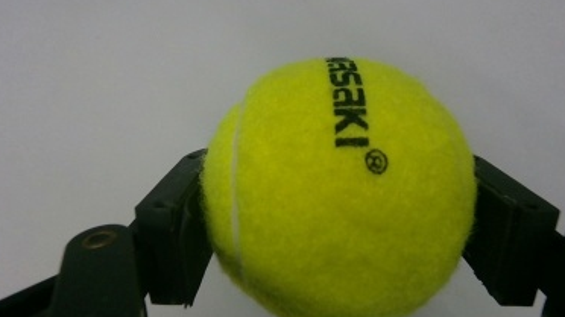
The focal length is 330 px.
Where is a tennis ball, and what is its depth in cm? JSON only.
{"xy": [339, 185], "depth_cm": 6.1}
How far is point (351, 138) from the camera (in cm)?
6.3
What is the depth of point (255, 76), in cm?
18.6
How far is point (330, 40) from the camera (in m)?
0.19
